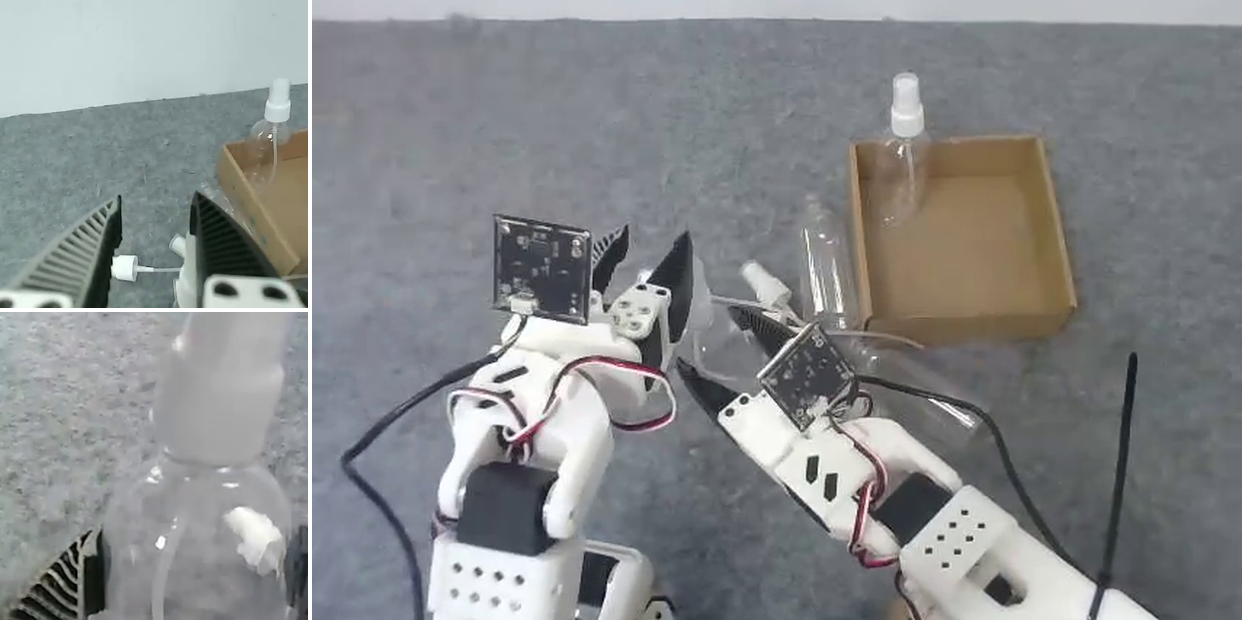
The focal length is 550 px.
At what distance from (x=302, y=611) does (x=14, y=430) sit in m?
0.240

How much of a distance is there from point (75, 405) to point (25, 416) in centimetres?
2.8

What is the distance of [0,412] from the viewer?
322mm

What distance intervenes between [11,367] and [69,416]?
0.063 metres

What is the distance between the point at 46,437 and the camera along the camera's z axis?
12.05 inches

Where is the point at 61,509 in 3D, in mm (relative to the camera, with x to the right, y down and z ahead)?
(-44, 20, 272)

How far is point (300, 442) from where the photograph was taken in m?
0.307

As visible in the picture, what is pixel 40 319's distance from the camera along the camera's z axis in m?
0.387

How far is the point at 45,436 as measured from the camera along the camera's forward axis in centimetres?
30.7

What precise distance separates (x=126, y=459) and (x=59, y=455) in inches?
1.37

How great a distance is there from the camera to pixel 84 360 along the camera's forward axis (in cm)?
35.3

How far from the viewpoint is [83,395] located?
33.0cm

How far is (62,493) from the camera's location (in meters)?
0.279

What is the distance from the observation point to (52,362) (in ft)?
1.156

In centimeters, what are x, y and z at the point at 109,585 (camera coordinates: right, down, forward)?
(-1.0, 2.8, 13.1)

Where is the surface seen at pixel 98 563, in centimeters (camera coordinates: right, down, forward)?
(-1.2, 2.1, 12.5)
